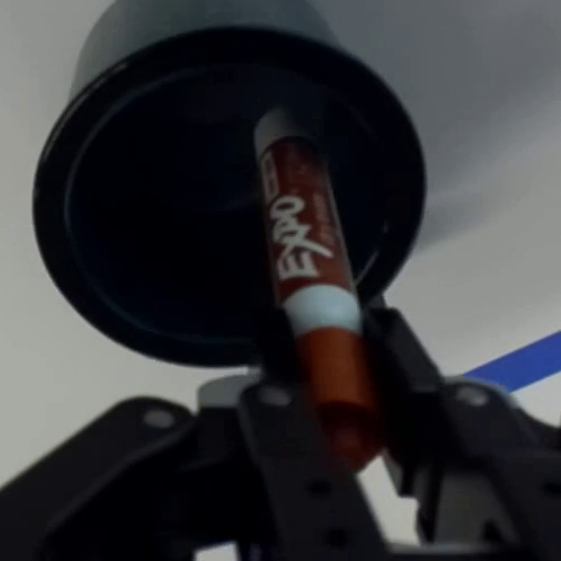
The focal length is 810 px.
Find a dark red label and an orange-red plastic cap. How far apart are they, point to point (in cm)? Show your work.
Dark red label: at (307, 215), depth ≈ 19.5 cm
Orange-red plastic cap: at (336, 366), depth ≈ 15.4 cm
Gap across the image ≈ 3.2 cm
Depth gap = 19.5 − 15.4 = 4.1 cm
Distance = √(gap across the image² + depth gap²) = √(3.2² + 4.1²) = 5.2 cm
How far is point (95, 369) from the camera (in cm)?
36.2
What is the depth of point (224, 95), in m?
0.281
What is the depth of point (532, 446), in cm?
11.3
